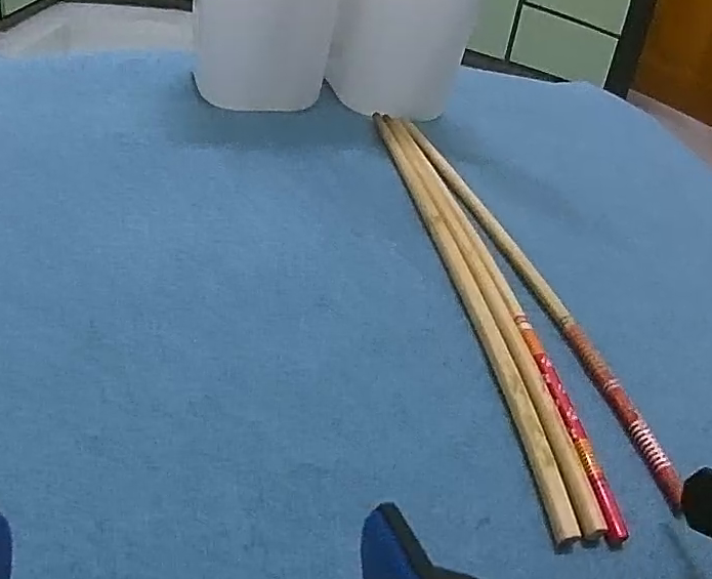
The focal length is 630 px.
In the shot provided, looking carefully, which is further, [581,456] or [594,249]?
[594,249]

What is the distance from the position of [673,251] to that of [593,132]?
0.447 feet

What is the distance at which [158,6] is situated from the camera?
84.14 inches

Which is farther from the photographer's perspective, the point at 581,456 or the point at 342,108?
the point at 342,108

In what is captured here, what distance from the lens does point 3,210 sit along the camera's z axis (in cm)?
21.6

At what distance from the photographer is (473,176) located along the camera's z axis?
12.13 inches

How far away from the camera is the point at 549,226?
0.288 metres

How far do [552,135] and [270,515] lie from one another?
319 mm

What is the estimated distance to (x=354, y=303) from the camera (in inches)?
8.41

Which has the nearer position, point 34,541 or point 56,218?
point 34,541

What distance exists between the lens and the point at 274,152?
284 millimetres

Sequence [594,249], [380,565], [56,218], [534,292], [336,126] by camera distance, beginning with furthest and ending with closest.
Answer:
[336,126]
[594,249]
[534,292]
[56,218]
[380,565]

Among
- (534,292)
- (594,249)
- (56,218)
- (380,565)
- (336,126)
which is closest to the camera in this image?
(380,565)

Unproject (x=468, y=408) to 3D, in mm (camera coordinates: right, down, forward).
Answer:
(35, 35, 190)

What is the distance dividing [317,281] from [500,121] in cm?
21.6

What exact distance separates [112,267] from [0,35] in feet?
6.764

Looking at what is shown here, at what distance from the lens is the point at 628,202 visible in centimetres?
33.8

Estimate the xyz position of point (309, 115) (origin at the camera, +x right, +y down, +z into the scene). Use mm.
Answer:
(-21, -91, 324)

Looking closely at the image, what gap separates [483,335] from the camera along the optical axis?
212 millimetres

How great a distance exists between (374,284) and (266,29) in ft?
0.466

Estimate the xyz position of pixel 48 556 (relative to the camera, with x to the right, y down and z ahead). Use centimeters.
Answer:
(-6.9, 6.2, 12.3)

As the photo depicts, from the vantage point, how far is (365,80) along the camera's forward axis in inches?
12.82

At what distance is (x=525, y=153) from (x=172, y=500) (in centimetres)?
28.2
